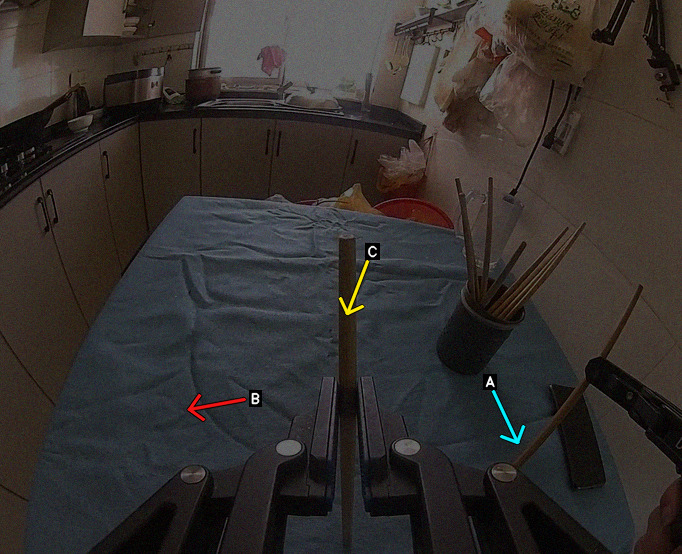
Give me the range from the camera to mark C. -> roughly 104 millimetres
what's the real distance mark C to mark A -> roughly 319 millimetres
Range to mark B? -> roughly 251 millimetres
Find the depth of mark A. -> roughly 278 millimetres
